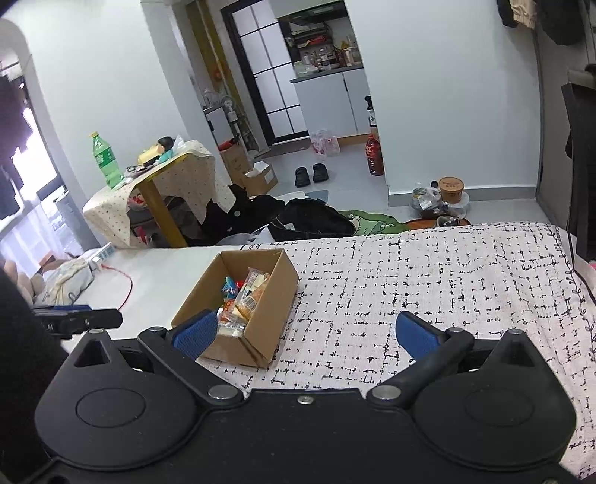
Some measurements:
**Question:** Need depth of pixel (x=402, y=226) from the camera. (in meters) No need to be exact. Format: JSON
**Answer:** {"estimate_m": 1.35}

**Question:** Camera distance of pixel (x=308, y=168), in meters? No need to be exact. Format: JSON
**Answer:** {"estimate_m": 2.37}

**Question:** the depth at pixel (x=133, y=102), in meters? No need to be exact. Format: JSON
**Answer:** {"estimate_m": 1.43}

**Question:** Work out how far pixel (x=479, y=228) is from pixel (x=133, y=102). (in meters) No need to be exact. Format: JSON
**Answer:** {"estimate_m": 2.01}

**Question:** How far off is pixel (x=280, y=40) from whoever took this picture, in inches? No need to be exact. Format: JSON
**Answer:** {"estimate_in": 97}

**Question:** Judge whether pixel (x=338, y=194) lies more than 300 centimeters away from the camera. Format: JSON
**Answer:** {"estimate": false}

